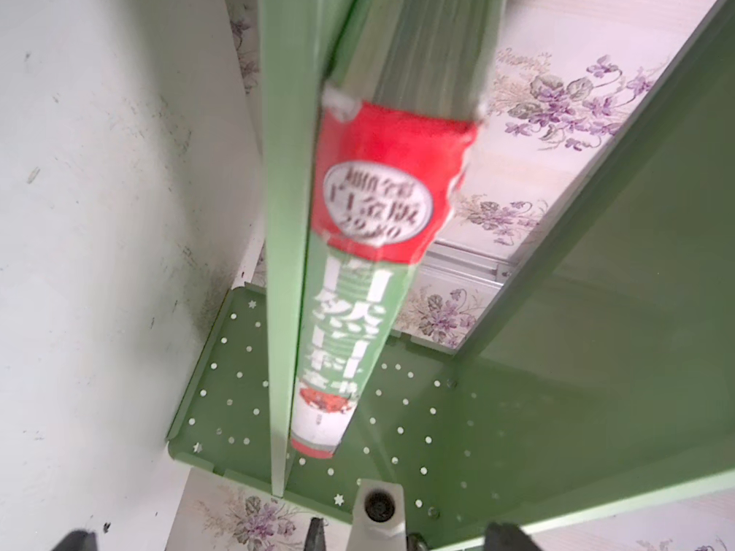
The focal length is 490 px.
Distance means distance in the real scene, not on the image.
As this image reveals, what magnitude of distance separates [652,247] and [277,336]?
0.199 metres

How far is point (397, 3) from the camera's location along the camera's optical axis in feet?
0.308

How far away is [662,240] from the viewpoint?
26.2 cm

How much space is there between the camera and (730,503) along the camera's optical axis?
29.95 inches

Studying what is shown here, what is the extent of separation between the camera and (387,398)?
552 mm

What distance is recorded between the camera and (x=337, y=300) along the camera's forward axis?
137 millimetres

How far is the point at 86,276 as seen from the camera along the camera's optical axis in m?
0.248

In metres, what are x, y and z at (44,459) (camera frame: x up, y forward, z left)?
(-0.096, 0.252, 0.181)

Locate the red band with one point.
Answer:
(391,174)

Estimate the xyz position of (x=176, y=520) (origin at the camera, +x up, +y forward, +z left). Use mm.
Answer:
(-324, 665, 272)

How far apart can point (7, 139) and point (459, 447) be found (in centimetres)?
44.0

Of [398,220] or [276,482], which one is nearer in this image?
[398,220]

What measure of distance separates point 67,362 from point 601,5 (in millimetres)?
412

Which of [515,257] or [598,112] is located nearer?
[598,112]

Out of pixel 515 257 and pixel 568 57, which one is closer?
pixel 568 57

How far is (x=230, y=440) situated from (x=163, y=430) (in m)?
0.071

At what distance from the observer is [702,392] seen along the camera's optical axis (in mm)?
204

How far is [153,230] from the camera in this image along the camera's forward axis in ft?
1.044
